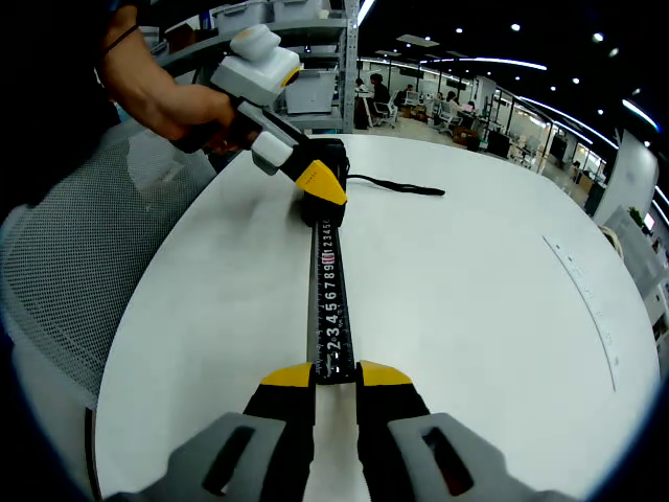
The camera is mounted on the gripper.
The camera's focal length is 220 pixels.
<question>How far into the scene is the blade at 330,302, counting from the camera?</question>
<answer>15.0 centimeters</answer>
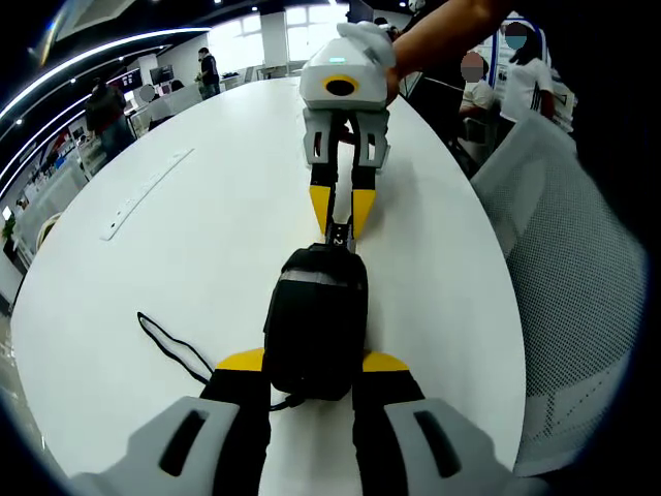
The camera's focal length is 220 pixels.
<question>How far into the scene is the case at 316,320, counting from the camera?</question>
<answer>8.7 centimeters</answer>
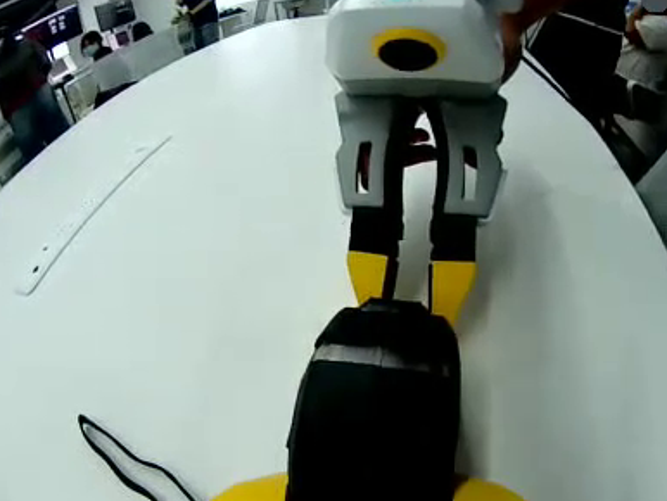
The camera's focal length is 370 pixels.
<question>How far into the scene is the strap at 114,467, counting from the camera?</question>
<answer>14.5 centimeters</answer>
